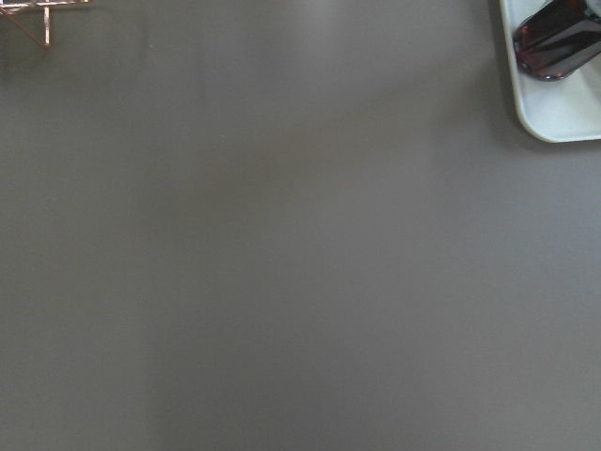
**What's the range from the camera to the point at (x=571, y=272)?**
39.3 centimetres

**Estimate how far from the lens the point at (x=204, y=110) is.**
39.7 centimetres

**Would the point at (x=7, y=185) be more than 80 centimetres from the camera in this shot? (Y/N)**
N

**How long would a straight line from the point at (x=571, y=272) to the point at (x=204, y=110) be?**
36.3 centimetres

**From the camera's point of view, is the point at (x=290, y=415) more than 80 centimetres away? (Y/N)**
N

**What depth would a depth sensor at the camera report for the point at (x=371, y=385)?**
37.4 centimetres

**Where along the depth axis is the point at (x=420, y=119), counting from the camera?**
40.5 centimetres

